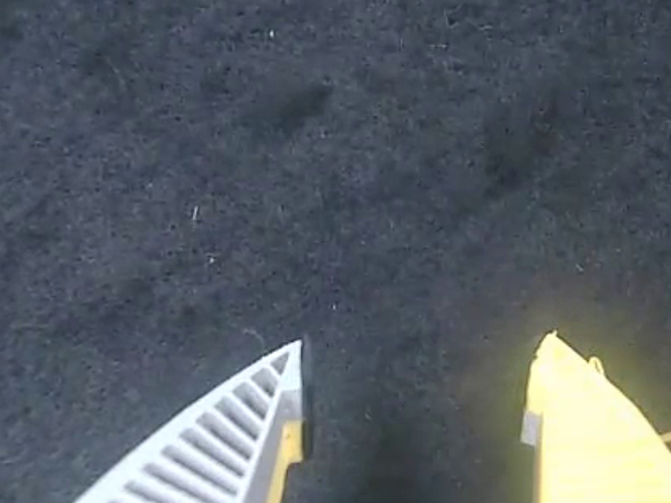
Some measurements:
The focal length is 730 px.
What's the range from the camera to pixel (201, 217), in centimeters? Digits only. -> 16.8
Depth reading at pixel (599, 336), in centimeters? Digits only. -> 17.3
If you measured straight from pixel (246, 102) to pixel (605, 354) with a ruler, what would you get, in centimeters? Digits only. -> 10.5
